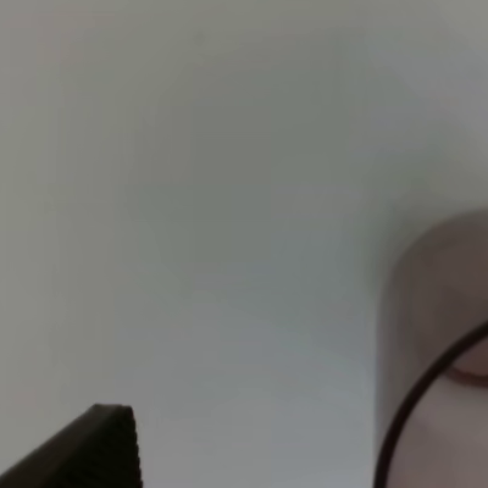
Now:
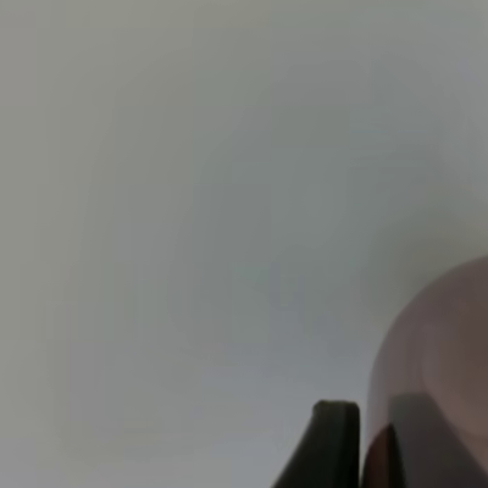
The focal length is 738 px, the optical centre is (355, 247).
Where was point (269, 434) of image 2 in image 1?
[200, 339]
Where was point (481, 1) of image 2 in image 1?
out of view
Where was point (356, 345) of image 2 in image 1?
[275, 247]
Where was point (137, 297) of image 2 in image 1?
[57, 217]
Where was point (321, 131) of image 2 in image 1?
[217, 36]
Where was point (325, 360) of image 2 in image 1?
[246, 264]
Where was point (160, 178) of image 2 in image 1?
[64, 97]
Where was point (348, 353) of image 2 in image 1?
[268, 255]
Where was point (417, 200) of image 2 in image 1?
[319, 99]
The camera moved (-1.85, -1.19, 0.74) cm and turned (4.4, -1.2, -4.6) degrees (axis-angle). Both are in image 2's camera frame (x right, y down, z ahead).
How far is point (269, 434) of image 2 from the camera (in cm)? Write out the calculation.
Same point in image 1: (200, 339)
Lens distortion: small
Corrected for the turn = (200, 339) rotated by (-4.4, 1.2, 4.6) degrees = (205, 384)
Shift in x = 205 − 269 = -64 px
Pixels from centre = 205 − 355 = -150 px
Depth = (focal length × move right − pixels from centre × move ahead) / shift = (738 × (-1.85) − (-150) × 0.74) / (-64) = (-1365.3 − (-111)) / (-64) = -1254.3 / (-64) = 19.6 cm
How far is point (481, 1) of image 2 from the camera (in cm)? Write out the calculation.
Same point in image 1: out of view, so can't triangulate
Depth by eye ≈ 17.4 cm
